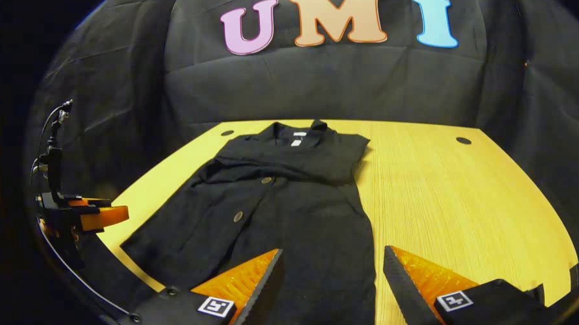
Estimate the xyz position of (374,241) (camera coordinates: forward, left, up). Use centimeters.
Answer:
(24.4, -10.9, -11.7)

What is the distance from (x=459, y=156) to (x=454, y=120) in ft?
1.17

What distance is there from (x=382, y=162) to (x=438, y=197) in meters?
0.16

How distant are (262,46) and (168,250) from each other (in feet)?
2.88

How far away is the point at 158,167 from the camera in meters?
0.57

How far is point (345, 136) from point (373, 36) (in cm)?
48.4

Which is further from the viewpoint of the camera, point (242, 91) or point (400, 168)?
point (242, 91)

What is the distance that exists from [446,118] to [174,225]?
0.92 metres

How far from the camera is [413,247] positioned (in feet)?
0.72

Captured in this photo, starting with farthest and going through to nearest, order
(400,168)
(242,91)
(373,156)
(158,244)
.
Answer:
(242,91), (373,156), (400,168), (158,244)

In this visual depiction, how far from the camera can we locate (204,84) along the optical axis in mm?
961

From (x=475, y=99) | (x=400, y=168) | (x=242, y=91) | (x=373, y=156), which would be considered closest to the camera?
(x=400, y=168)

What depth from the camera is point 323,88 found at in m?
0.79

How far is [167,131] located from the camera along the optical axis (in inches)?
46.35

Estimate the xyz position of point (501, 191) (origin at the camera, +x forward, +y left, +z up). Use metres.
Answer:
(0.261, -0.418, -0.053)

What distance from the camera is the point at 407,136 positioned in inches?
22.04

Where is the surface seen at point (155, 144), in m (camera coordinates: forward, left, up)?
(1.090, 0.824, 0.143)

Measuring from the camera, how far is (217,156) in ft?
1.57

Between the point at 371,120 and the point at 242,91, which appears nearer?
the point at 371,120

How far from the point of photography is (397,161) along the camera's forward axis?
42.8 centimetres

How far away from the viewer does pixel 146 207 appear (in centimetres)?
37.4

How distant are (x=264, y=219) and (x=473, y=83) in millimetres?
878

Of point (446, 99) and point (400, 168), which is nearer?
point (400, 168)
